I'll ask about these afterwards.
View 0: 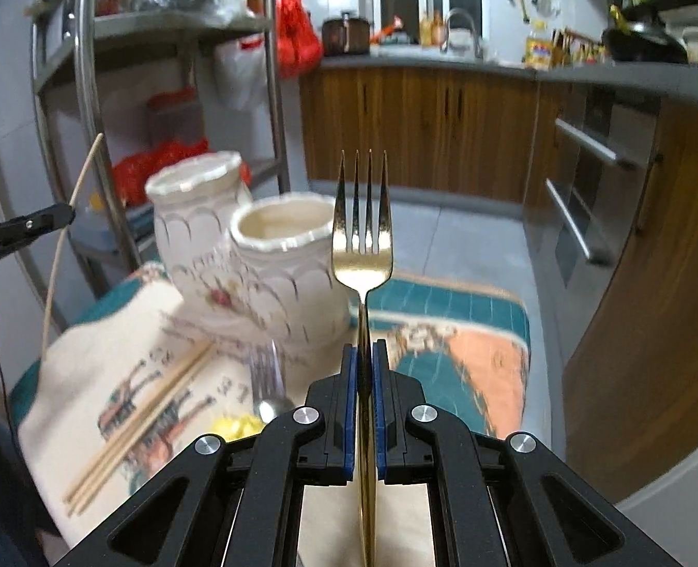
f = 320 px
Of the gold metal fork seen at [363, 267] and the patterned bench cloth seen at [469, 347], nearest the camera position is the gold metal fork.
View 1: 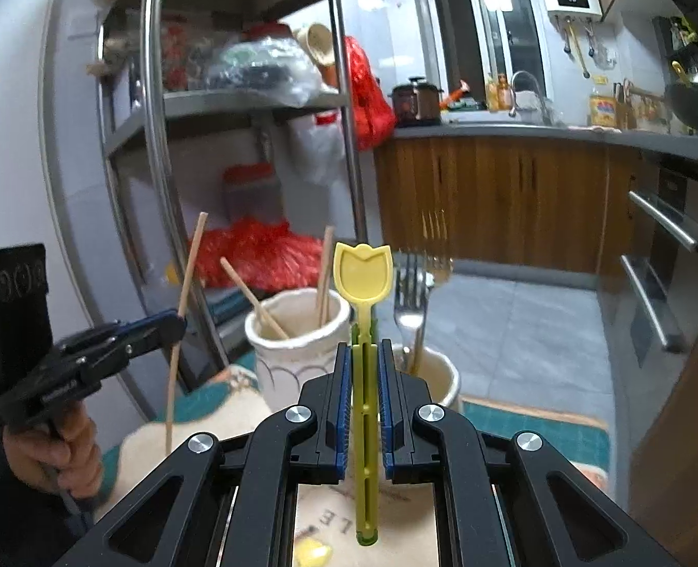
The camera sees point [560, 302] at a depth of 1.248 meters.
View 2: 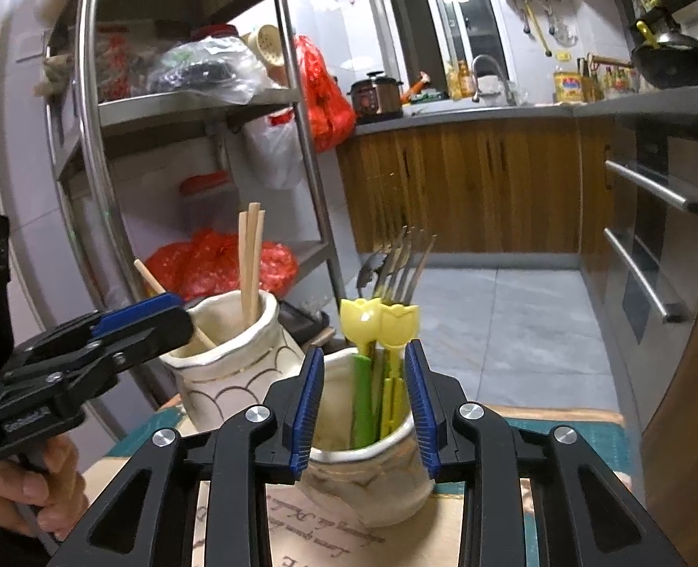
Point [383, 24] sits 1.577 meters from the camera.
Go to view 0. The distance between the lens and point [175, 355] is 0.240 meters.
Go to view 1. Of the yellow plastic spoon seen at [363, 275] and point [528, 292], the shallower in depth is the yellow plastic spoon seen at [363, 275].
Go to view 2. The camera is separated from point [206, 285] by 0.571 meters.
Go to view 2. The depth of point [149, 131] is 0.669 meters.
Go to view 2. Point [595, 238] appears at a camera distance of 0.950 meters.
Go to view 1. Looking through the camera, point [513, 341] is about 1.102 meters away.
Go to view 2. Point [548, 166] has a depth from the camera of 1.134 meters.
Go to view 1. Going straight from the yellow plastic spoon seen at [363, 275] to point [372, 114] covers 1.411 meters.
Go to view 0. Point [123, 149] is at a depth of 0.686 meters.
